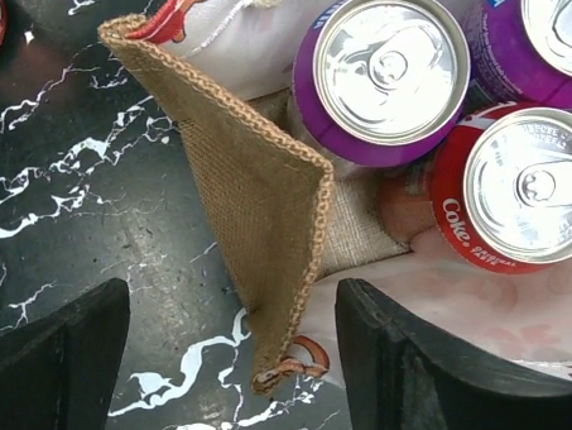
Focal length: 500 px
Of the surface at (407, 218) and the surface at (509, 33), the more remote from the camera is the surface at (407, 218).
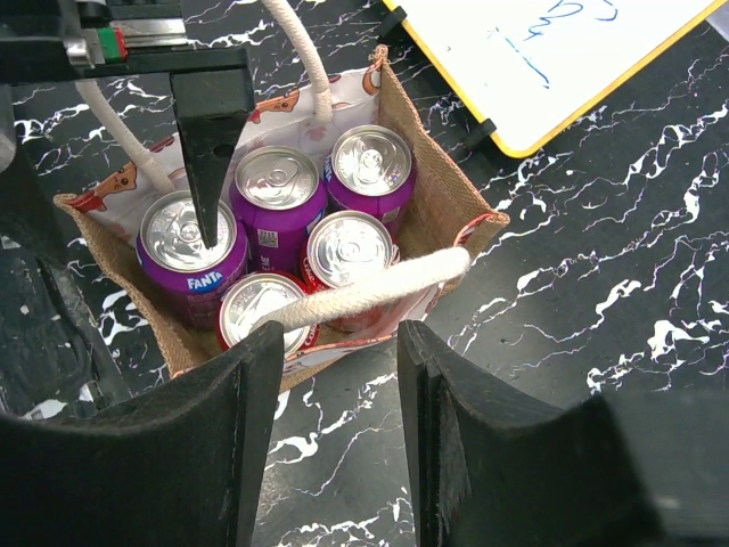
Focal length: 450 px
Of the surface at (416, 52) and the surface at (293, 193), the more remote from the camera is the surface at (416, 52).
